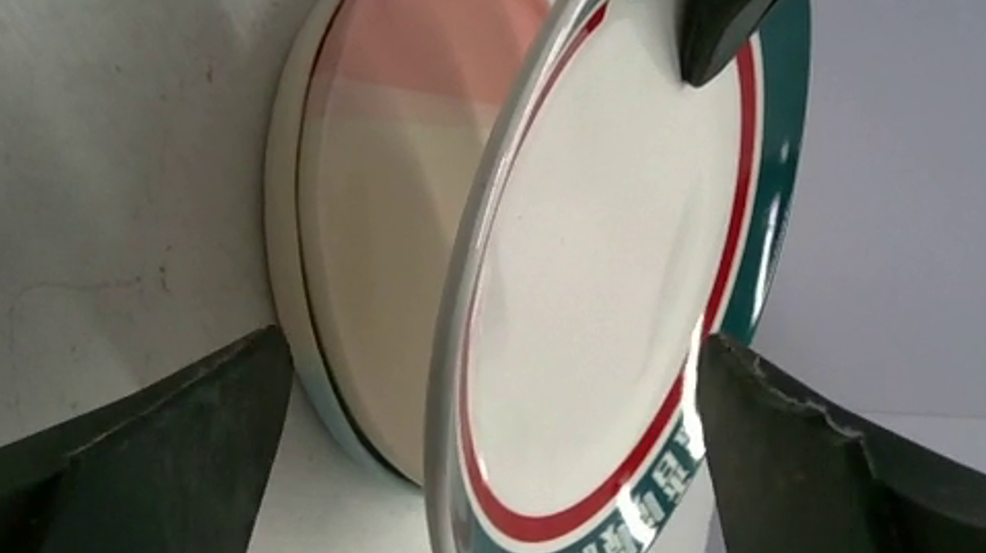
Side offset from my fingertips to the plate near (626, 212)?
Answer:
3.5cm to the right
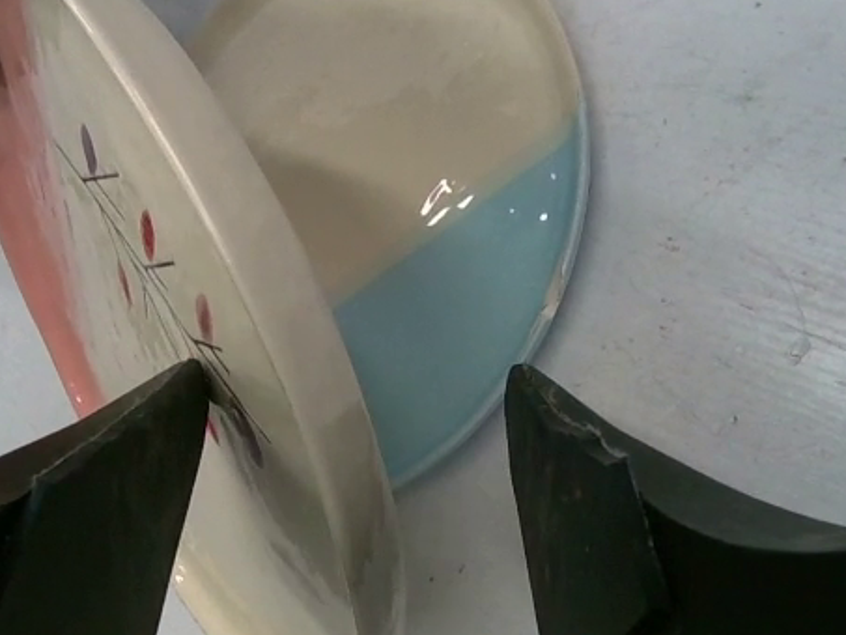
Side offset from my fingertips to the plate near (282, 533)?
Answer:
1.3cm to the left
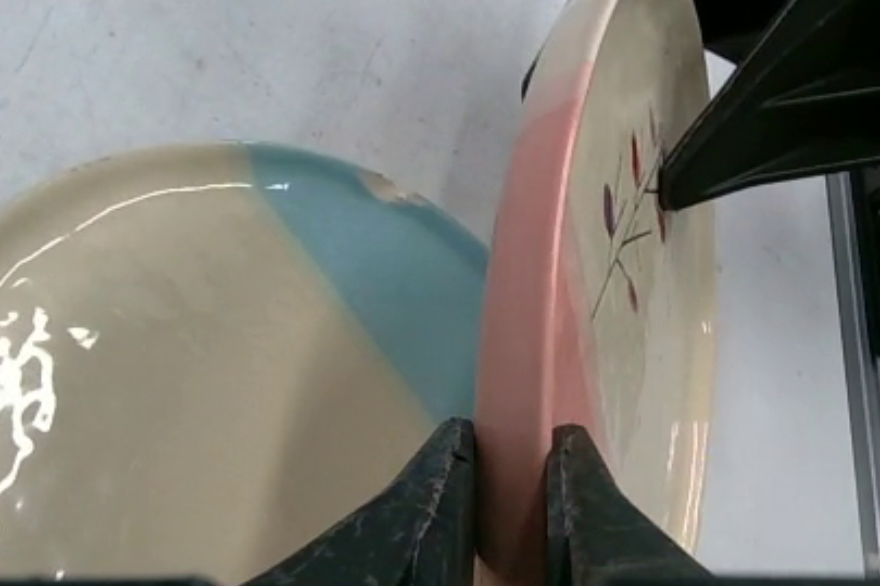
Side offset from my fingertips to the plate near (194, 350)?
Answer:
8.9cm to the left
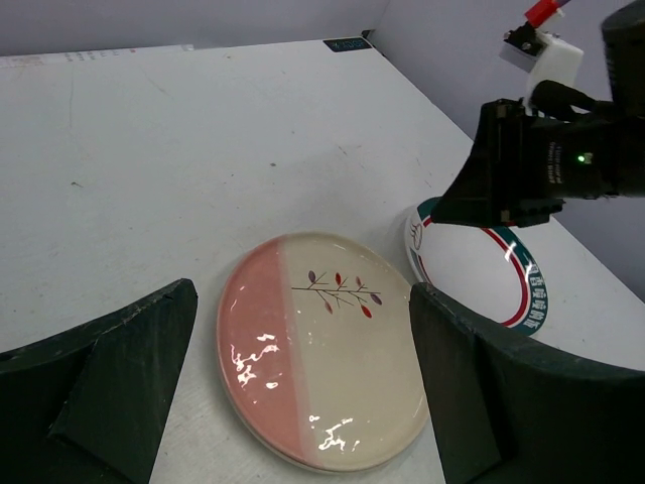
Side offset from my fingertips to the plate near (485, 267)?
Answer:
22.2cm to the right
